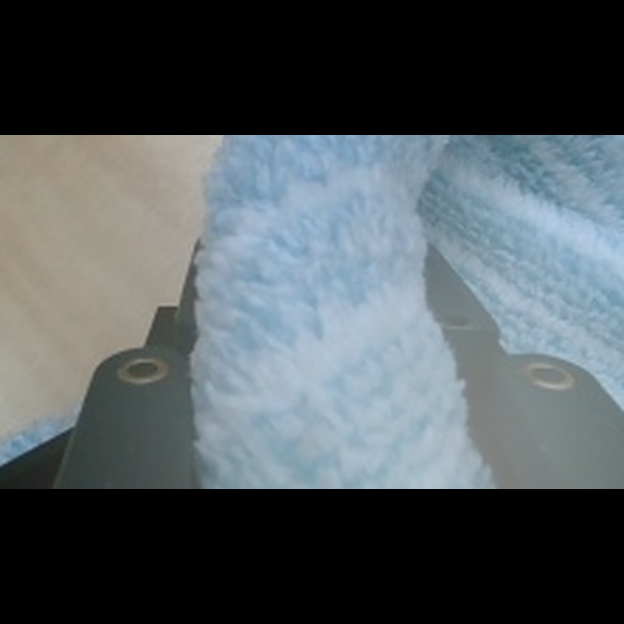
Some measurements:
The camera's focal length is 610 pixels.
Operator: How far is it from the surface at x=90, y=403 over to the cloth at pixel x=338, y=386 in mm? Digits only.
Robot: 28
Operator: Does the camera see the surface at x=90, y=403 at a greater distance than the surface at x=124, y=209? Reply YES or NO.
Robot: NO
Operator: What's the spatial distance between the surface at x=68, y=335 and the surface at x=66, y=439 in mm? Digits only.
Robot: 59
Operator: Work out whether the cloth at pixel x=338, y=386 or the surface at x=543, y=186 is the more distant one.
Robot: surface at x=543, y=186
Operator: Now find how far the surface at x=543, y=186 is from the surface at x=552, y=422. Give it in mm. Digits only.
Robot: 69
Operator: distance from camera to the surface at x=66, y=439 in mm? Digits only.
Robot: 72
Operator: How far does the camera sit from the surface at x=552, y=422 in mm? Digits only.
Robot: 68
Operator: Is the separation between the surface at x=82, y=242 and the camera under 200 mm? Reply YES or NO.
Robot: YES
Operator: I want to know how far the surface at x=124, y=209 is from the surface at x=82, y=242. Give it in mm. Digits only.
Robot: 12
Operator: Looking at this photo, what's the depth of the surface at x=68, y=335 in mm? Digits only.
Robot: 127
